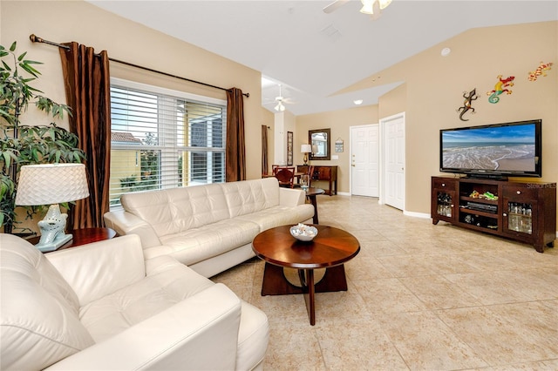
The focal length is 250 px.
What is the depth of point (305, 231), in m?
1.902
